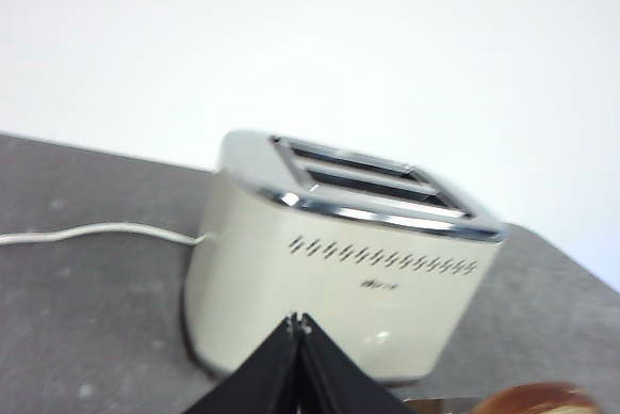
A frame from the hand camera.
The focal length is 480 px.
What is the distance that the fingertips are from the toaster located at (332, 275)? 234 millimeters in a straight line.
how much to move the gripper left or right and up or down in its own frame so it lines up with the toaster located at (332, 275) Shift 27 millimeters right and 87 millimeters down.
